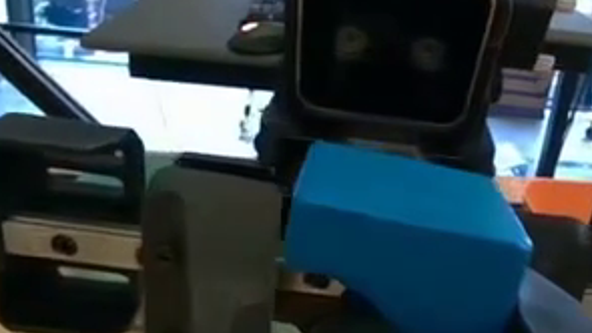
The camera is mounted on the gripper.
Next, the distance between the surface at column 354, row 159 and the surface at column 119, row 15. Give it in inches.

40.3

What is the Euclidean distance between the surface at column 95, row 205 and the surface at column 528, row 323 (inches)?

4.4

Distance from the surface at column 364, row 161 to the surface at column 460, row 213 (inches)?

0.7

